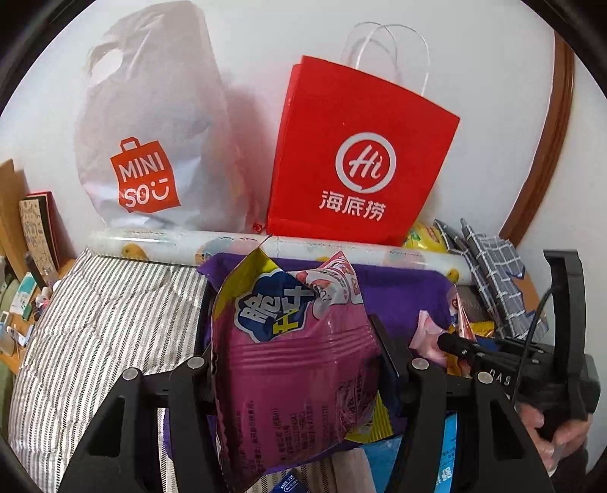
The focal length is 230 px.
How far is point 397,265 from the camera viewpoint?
31.9 cm

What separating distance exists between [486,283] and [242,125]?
0.51m

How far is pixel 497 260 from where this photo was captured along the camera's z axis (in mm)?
415

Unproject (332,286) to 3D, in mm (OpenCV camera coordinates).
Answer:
(10, 11, 92)

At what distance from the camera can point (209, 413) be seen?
0.06 metres

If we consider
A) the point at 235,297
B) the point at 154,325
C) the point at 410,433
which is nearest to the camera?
the point at 410,433

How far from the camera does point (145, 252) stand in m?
0.24

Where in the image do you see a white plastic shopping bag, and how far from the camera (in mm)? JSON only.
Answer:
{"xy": [151, 144], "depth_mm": 188}

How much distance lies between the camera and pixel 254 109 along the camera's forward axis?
306 mm

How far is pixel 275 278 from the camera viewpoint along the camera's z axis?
0.09 metres

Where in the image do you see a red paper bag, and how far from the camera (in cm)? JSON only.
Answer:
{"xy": [360, 159], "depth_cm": 27.9}

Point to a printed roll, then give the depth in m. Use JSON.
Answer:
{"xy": [159, 242], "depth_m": 0.241}

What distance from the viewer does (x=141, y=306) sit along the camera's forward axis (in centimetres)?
20.9

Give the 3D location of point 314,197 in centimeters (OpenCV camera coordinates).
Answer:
(0.8, -8.3, 30.8)

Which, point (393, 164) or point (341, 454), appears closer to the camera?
point (341, 454)

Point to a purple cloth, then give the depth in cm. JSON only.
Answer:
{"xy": [401, 291], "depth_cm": 31.9}

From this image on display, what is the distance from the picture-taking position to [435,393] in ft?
0.19

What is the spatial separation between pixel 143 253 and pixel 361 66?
0.42 metres

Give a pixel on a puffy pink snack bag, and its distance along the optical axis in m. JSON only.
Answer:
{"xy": [291, 360], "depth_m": 0.074}

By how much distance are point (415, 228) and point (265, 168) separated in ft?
0.99

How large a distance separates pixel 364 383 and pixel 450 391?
1.36 inches
